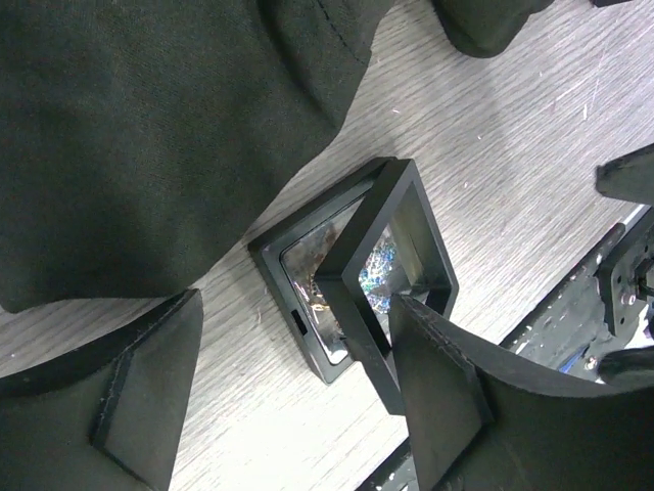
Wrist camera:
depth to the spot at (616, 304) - 33 centimetres
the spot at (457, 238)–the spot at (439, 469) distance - 15 centimetres
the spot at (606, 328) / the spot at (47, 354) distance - 37 centimetres
